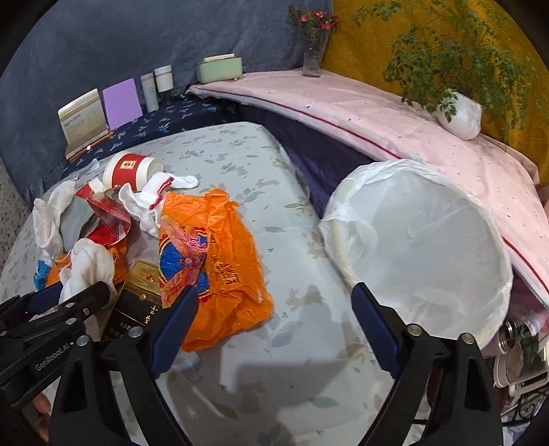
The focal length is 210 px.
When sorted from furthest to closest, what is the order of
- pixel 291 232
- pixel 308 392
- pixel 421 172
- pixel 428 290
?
pixel 428 290, pixel 421 172, pixel 291 232, pixel 308 392

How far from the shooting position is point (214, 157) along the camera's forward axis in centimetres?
30.8

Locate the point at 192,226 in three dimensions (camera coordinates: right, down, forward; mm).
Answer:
(-77, -4, 186)

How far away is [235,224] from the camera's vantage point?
18.2 centimetres

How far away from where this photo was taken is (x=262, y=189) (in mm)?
249

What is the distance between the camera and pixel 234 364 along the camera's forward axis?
124mm

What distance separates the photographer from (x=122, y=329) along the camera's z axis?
123 mm

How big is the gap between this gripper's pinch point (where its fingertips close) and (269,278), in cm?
4.1

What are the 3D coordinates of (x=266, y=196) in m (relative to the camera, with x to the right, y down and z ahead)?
(-0.011, -0.039, 0.240)

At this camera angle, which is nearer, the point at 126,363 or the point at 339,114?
the point at 126,363

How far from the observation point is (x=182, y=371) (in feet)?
0.385

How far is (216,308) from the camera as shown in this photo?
0.432 ft

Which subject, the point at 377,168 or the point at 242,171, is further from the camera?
the point at 242,171

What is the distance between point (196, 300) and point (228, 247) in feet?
0.230

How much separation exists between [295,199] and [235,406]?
0.681 feet

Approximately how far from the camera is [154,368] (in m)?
0.055

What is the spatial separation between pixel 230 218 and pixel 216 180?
0.338 feet

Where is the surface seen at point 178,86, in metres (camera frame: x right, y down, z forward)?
(-0.456, -0.678, 0.752)

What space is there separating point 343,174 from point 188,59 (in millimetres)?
868

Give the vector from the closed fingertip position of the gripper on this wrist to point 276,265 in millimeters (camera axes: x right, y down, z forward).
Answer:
(-1, -8, 49)

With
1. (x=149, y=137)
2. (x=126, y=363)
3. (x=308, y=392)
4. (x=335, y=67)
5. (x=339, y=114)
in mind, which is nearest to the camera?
(x=126, y=363)

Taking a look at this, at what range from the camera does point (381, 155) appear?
0.982 feet

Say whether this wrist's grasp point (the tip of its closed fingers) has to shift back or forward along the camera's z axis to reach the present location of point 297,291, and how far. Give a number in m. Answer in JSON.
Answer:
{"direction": "forward", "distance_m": 0.031}

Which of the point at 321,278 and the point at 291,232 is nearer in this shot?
the point at 321,278

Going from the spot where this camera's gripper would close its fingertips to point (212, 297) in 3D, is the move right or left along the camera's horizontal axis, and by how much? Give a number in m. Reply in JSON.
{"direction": "left", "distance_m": 0.045}

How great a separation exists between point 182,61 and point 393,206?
1.024 m

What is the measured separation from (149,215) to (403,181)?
327 mm
